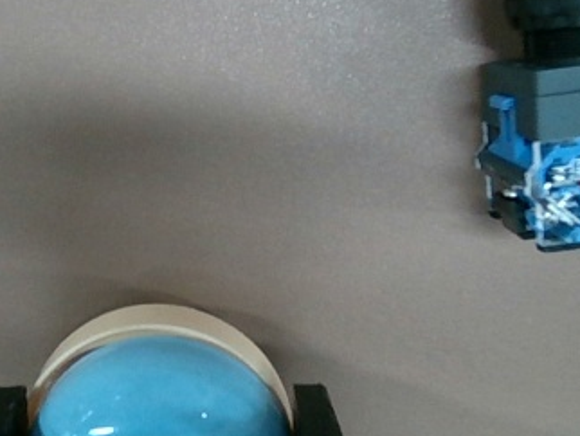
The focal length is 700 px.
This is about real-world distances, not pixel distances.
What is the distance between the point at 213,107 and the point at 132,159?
24 millimetres

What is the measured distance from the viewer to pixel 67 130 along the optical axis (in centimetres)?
16.4

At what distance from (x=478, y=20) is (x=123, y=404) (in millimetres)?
118

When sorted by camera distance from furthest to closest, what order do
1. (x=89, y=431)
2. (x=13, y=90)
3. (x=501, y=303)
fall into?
(x=501, y=303) → (x=13, y=90) → (x=89, y=431)

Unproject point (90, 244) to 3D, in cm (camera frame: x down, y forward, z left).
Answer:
(0.7, 17.1, 5.0)

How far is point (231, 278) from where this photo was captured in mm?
177

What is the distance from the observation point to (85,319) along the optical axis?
0.176 metres

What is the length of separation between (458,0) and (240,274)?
85mm

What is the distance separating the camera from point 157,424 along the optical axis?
0.440 ft

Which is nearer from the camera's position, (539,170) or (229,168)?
(539,170)

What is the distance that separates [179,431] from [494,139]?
0.319 feet

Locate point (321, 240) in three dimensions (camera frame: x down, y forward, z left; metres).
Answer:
(0.005, 0.178, -0.007)

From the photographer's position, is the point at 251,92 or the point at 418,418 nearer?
the point at 251,92

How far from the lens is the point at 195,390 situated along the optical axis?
13.9 centimetres

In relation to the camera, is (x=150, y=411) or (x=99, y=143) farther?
(x=99, y=143)

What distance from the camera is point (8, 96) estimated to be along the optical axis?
0.160m

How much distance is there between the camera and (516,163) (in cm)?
15.9

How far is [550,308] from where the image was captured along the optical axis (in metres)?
0.189

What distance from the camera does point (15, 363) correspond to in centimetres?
17.7

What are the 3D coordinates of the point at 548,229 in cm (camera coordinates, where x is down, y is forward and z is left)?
(0.2, 15.5, -5.4)

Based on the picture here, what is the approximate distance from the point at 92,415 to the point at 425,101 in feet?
0.342

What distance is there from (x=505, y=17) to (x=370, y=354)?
90 mm

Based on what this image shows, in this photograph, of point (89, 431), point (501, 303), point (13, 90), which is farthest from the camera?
point (501, 303)
